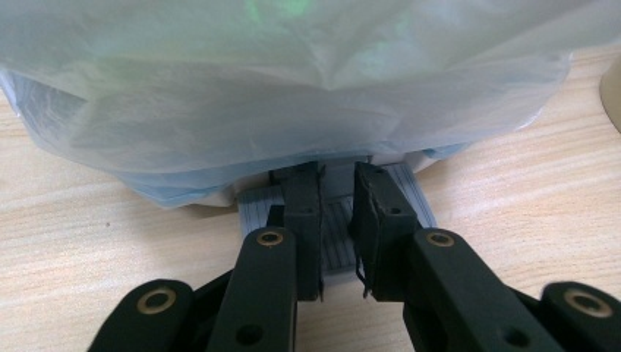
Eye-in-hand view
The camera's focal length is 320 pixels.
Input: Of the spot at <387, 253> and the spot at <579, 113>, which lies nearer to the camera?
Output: spot at <387, 253>
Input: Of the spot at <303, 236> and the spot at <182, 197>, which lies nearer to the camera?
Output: spot at <303, 236>
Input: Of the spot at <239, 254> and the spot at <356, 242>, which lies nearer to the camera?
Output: spot at <239, 254>
